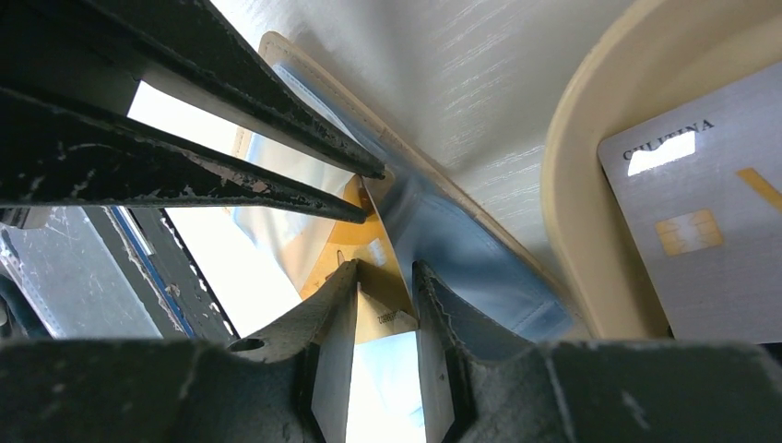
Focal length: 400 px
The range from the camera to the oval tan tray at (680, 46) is 8.5 cm.
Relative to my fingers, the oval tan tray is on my right.
